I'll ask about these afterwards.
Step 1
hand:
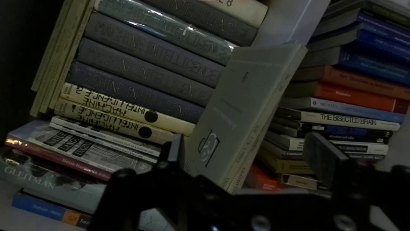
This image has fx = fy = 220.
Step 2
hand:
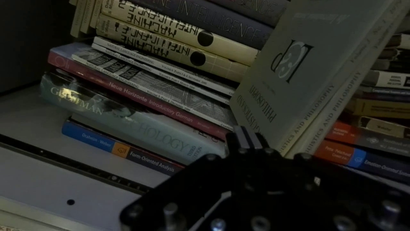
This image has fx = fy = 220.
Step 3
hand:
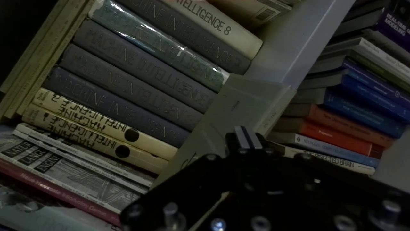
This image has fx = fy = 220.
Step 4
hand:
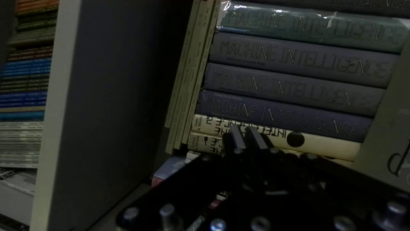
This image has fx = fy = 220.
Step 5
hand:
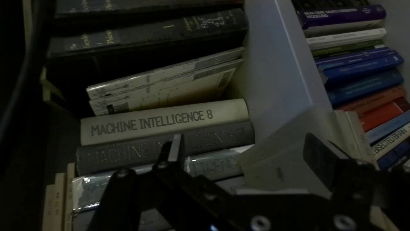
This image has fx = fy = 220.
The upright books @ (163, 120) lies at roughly 0.327 meters from the camera.
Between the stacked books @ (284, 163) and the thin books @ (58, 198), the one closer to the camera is the stacked books.
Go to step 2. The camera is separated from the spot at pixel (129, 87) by 0.297 meters.
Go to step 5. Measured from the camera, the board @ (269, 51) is 0.295 meters away.
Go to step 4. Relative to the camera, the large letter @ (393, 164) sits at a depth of 0.225 meters.
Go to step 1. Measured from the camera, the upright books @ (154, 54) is 0.367 meters away.
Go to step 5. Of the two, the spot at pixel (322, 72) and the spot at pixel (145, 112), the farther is the spot at pixel (322, 72).
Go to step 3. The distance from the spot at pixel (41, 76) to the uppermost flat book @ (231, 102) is 0.283 meters.
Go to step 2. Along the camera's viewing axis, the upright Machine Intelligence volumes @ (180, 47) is 0.326 meters out.
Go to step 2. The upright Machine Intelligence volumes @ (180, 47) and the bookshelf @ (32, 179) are 0.249 meters apart.
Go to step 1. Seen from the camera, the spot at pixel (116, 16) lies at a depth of 0.348 meters.
